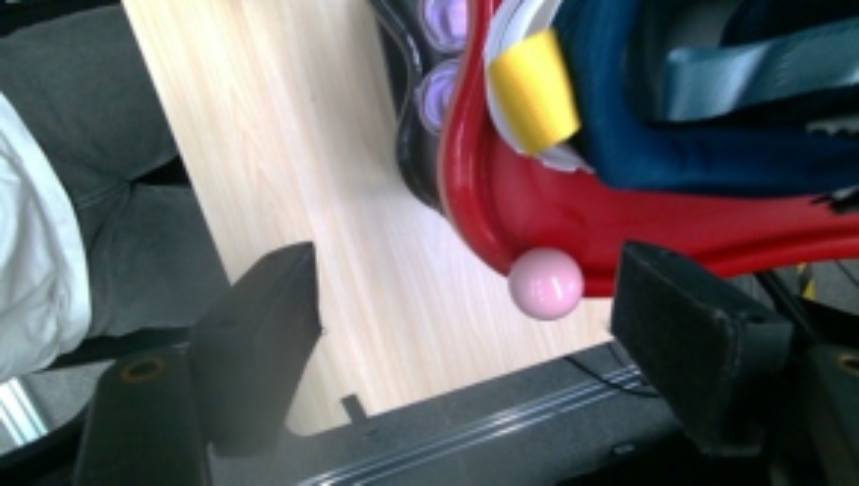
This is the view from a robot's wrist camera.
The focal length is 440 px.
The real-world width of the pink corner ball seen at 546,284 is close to 3.0 cm.
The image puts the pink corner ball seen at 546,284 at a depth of 17.8 cm.
